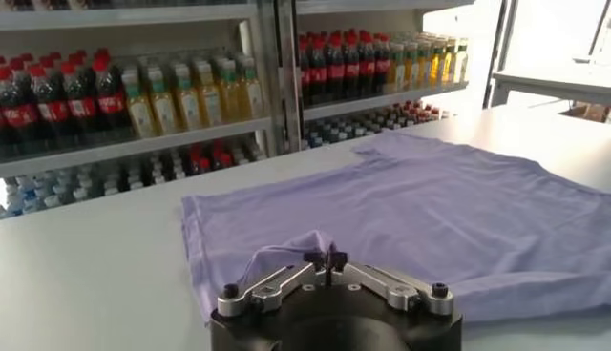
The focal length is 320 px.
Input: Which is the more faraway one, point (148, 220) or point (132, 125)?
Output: Point (132, 125).
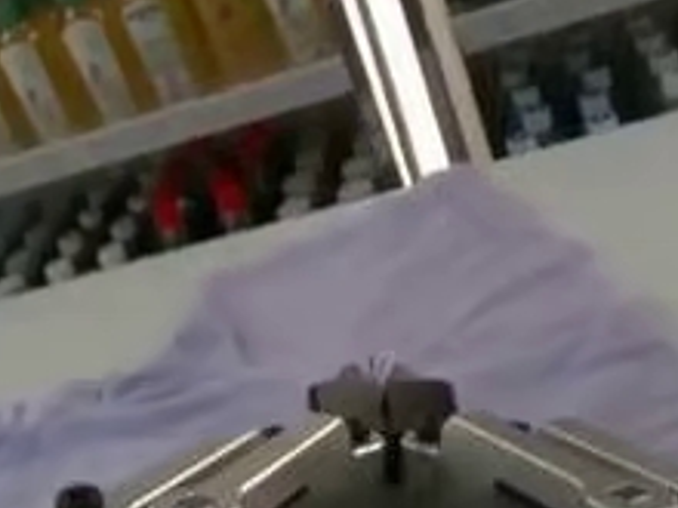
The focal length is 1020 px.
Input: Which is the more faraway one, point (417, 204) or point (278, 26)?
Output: Point (278, 26).
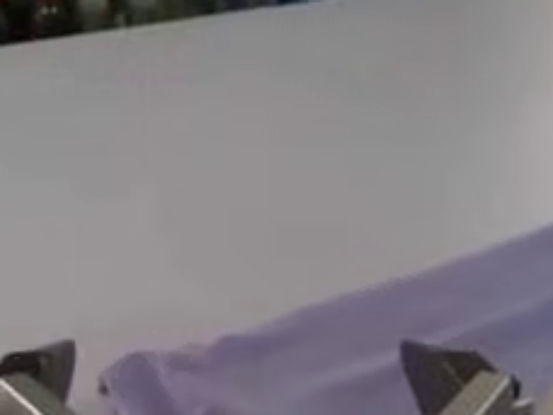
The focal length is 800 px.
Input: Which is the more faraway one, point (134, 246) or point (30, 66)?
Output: Point (30, 66).
